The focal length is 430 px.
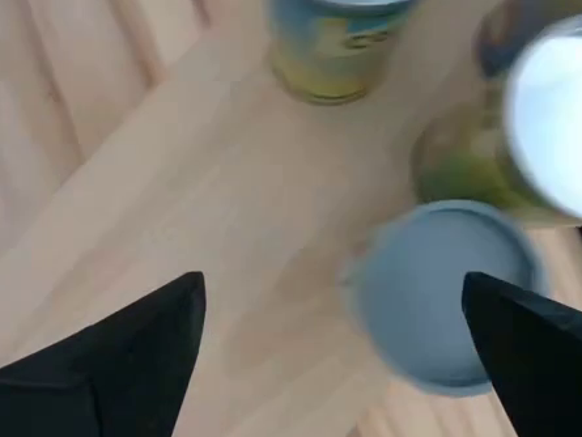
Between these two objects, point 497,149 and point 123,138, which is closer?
point 497,149

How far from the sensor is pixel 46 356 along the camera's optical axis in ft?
0.214

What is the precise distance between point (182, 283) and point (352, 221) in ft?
0.465

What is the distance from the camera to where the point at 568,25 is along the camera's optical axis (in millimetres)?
135

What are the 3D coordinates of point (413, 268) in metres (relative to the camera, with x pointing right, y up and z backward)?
(0.043, -0.017, -0.146)

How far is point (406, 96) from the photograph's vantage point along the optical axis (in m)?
0.232

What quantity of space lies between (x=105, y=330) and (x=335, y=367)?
0.553ft

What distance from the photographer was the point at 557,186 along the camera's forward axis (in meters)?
0.129

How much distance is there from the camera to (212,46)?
0.758 feet

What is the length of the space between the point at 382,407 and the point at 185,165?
27.2 centimetres

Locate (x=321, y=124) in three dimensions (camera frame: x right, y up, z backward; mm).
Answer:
(16, 51, -229)

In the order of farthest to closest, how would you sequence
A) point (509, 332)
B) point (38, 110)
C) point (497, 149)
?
1. point (38, 110)
2. point (497, 149)
3. point (509, 332)

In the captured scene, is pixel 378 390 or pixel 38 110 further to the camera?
pixel 38 110

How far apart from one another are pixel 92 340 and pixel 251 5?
0.214 meters

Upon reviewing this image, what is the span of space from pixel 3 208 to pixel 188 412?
27.0 cm

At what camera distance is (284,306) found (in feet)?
0.732

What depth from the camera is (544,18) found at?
17.2 centimetres

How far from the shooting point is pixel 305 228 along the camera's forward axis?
226mm

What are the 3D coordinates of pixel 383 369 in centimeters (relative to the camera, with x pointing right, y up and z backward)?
(4.9, -7.9, -22.2)

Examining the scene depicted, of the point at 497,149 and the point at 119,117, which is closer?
the point at 497,149

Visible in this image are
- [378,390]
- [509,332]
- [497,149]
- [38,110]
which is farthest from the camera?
[38,110]

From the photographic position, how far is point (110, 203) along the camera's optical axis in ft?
0.735
